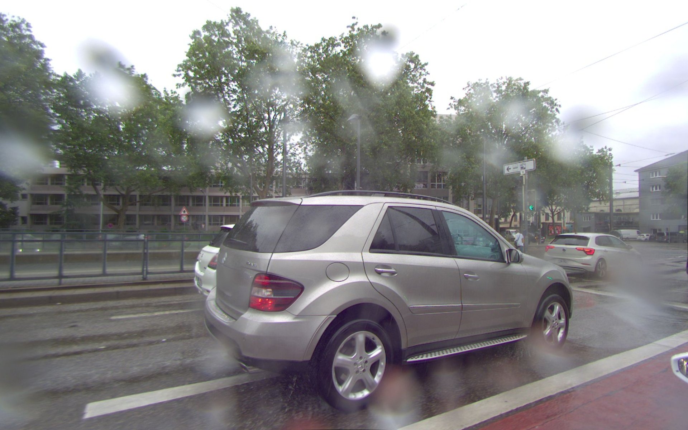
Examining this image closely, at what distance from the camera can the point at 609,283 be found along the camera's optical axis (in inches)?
471

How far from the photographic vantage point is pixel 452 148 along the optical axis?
43866mm

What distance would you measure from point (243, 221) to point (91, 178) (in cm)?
5435

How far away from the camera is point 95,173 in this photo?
50372 mm

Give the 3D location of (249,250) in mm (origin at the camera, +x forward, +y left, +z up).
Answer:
(2552, 702, -227)

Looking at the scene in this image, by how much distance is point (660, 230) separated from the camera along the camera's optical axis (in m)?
64.8

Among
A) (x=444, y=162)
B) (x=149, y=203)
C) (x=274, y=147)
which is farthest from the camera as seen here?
(x=149, y=203)

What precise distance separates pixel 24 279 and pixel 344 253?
23.9 ft

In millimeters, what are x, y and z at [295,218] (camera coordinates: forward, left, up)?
(2754, 399, -5)

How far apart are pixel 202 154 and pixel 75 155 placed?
55.7ft

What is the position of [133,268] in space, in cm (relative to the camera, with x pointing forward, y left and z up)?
(749, 453, -104)

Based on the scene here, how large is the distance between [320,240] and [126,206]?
65166 millimetres

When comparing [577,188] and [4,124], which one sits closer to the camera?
[4,124]

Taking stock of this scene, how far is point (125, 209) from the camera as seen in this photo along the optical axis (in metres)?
57.5

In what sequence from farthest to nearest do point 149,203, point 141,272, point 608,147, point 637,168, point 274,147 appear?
point 637,168 → point 608,147 → point 149,203 → point 274,147 → point 141,272

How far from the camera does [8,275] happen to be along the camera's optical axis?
6486 mm

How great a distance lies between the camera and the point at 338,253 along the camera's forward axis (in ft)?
9.42

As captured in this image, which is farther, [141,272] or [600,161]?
[600,161]

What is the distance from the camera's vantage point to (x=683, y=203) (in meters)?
58.5

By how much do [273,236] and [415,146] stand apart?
136 ft

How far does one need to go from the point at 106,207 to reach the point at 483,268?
66.9 metres

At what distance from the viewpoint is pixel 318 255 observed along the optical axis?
2802 millimetres

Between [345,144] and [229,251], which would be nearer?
[229,251]
